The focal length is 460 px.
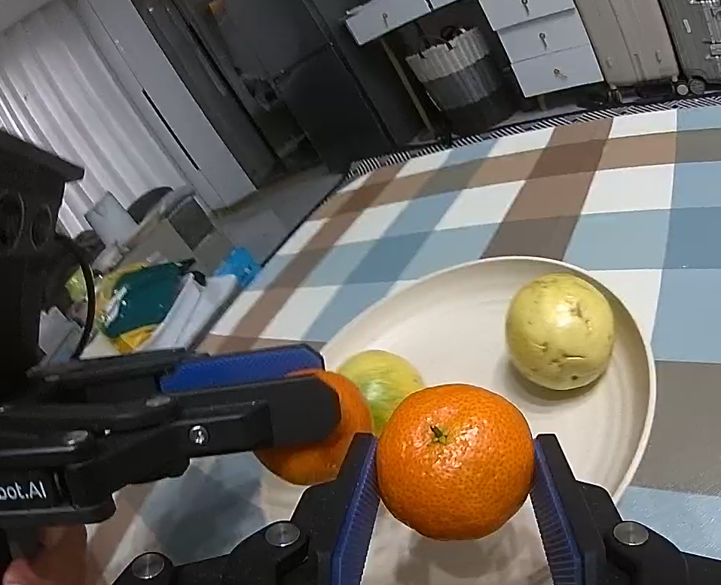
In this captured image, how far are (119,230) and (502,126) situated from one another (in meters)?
1.58

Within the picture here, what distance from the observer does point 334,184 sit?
2.43 m

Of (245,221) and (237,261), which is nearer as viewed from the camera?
(237,261)

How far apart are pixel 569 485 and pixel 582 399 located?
113 millimetres

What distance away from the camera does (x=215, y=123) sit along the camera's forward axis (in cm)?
295.8

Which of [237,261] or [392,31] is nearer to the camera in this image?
[237,261]

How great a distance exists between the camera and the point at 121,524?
324 mm

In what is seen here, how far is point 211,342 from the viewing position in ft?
1.57

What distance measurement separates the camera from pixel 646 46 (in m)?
1.25

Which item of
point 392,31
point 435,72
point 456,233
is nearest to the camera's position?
point 456,233

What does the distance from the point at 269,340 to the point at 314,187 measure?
2335mm

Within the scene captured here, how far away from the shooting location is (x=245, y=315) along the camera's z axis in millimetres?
480

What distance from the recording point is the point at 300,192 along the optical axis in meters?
2.74

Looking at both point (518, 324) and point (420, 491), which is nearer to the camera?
point (420, 491)

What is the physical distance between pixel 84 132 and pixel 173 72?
0.90 metres

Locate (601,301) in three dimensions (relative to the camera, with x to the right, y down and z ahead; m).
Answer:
(0.098, 0.002, 0.171)

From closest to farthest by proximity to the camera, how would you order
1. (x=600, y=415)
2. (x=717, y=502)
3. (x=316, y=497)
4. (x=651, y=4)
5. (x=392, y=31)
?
(x=316, y=497) < (x=717, y=502) < (x=600, y=415) < (x=651, y=4) < (x=392, y=31)

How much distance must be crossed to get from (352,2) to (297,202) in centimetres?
115.2

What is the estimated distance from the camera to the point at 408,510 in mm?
101

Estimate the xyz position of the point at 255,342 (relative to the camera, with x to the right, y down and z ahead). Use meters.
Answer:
(-0.097, 0.044, 0.415)

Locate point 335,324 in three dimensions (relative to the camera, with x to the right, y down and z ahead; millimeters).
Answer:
(-19, 24, 359)

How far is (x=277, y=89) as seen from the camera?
2.35m

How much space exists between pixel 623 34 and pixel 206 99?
99.69 inches
